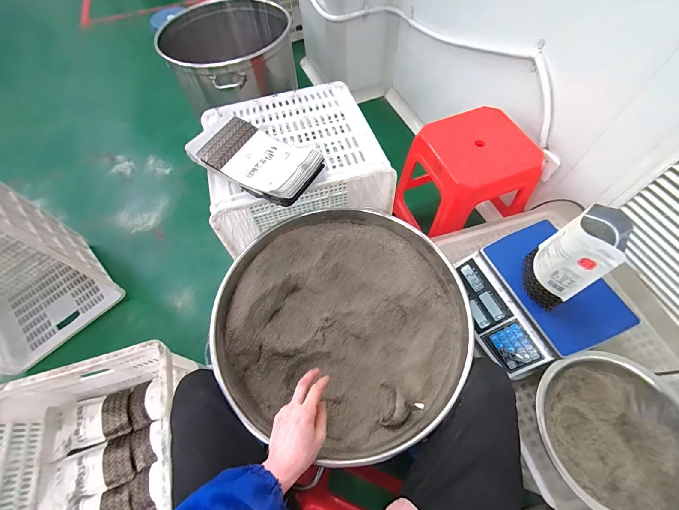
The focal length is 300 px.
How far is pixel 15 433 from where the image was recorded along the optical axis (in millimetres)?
744

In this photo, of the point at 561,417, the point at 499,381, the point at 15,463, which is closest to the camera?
the point at 499,381

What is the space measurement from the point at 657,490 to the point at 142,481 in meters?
1.13

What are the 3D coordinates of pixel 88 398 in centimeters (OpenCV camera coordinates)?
(-73.9, 42.3, 89.4)

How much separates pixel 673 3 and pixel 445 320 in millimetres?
805

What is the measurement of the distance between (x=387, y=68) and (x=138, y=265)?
1.60m

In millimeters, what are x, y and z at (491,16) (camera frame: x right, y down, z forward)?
(679, -1068, 1357)

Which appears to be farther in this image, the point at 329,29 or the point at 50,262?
the point at 329,29

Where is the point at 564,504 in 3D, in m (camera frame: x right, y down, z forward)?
(0.426, 0.472, 0.575)

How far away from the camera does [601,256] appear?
0.46 m

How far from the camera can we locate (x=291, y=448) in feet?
1.51

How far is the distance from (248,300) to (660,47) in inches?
41.18

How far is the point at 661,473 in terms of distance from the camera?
0.54 m

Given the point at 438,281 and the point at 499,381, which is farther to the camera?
the point at 438,281

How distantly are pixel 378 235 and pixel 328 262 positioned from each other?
0.14 meters

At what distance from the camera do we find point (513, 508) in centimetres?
43.7

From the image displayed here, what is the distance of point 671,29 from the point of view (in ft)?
2.07

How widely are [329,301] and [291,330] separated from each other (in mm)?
114

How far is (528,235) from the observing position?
71.3 centimetres

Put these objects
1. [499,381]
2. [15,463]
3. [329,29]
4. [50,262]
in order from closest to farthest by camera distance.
[499,381] < [15,463] < [50,262] < [329,29]

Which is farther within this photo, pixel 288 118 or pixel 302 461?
pixel 288 118

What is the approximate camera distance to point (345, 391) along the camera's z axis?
733 mm

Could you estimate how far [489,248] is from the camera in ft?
2.33
